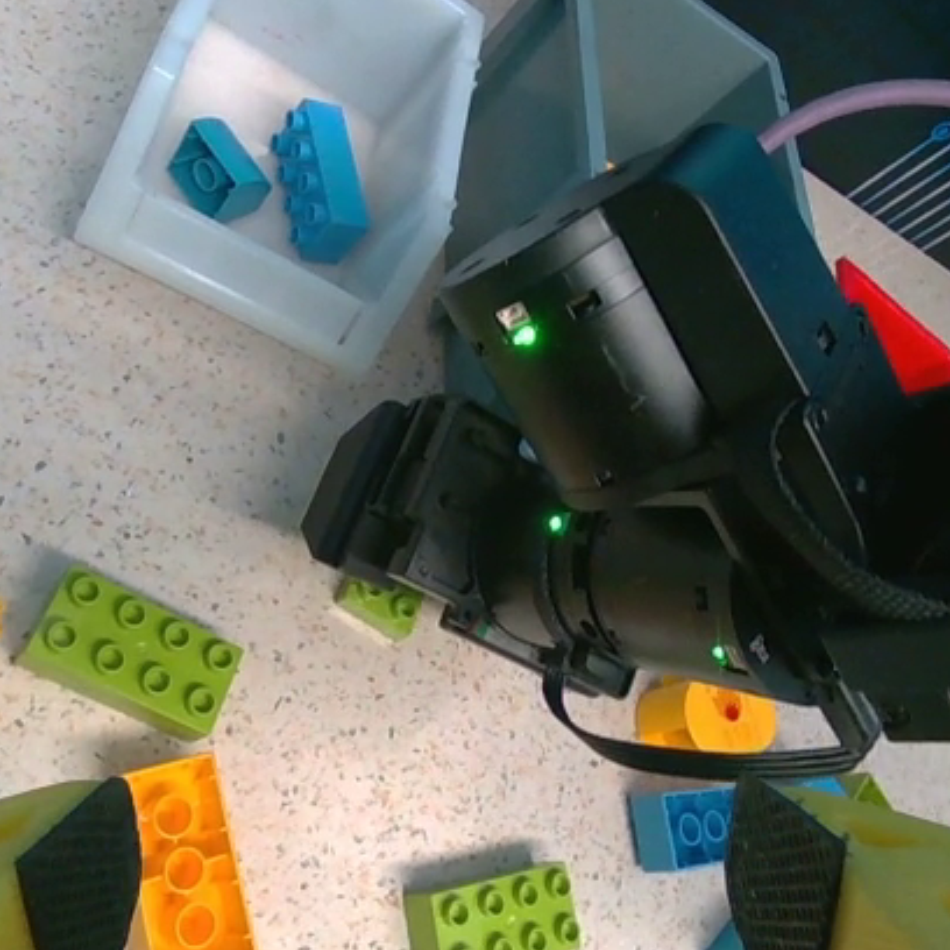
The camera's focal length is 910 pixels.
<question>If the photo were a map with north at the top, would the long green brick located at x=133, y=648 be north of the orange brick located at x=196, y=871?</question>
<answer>yes</answer>
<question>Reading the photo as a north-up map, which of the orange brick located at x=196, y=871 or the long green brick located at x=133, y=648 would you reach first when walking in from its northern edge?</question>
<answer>the long green brick</answer>
